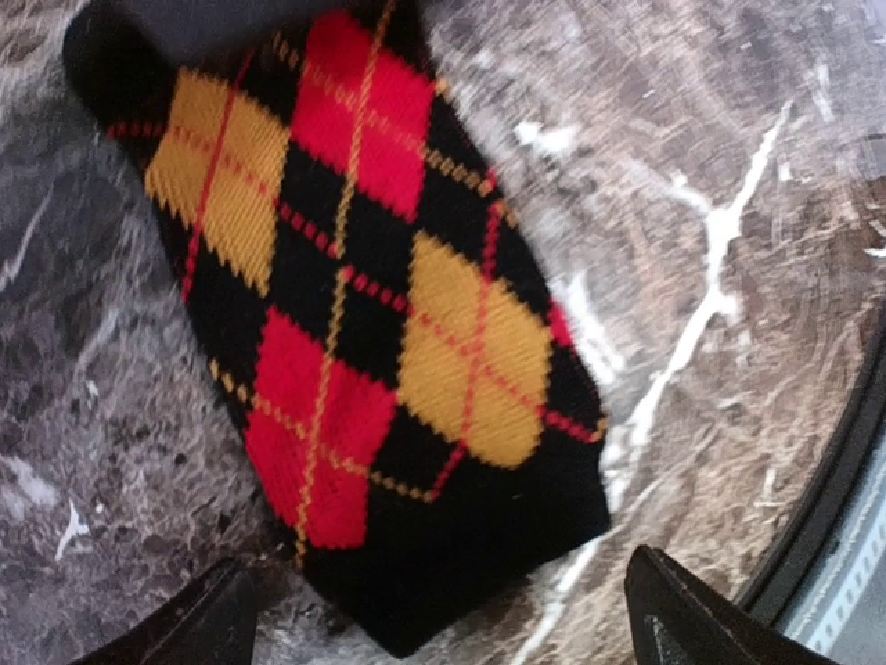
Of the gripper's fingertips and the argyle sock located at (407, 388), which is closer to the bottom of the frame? the gripper's fingertips
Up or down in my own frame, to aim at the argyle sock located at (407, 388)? up
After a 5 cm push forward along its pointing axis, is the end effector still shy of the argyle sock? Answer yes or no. no
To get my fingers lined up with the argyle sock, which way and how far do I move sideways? left: 0.7 cm
